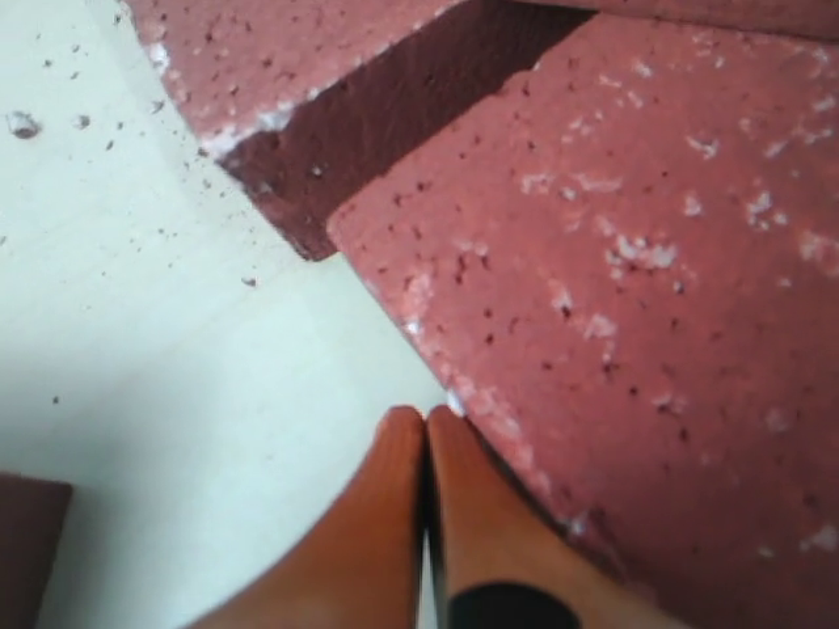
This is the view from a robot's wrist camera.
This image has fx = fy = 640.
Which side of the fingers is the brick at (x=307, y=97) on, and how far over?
Left 0.021 m.
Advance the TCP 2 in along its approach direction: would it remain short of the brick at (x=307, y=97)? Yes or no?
No.
